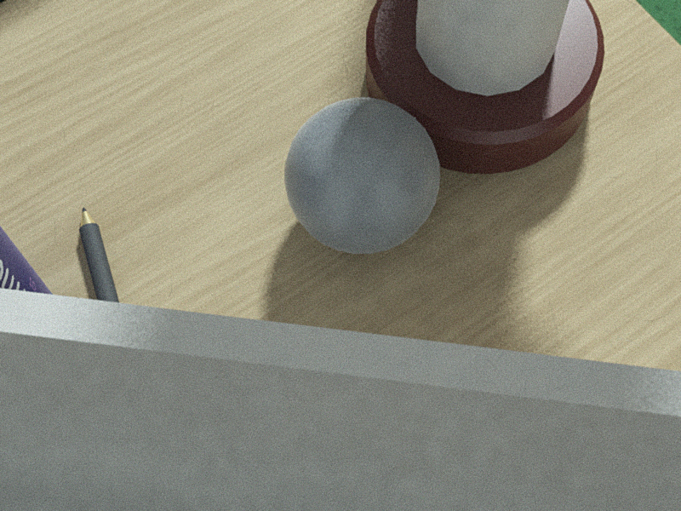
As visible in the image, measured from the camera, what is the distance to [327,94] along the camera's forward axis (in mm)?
492

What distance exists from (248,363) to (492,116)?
0.265m

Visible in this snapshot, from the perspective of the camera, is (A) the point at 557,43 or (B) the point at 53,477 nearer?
(B) the point at 53,477

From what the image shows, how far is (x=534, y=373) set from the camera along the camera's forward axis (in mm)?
205

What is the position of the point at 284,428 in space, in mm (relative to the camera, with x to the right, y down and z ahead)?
(-14, 43, 255)

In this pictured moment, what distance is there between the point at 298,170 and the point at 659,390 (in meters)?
0.236

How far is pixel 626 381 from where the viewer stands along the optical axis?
0.203m

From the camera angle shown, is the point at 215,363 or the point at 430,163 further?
the point at 430,163

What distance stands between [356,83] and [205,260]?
11.5 cm

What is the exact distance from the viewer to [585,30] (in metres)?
0.461

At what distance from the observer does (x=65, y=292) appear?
454 millimetres

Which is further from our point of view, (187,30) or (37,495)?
(187,30)

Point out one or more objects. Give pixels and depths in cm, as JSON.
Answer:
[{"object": "ball", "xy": [362, 175], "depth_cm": 40.2}]

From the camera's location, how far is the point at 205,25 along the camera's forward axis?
0.511 metres

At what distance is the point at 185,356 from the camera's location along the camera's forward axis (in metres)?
0.209

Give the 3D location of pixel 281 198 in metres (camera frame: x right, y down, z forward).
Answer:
(-0.027, -0.026, 0.470)

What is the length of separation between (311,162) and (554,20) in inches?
4.54

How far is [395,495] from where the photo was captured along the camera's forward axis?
313 mm
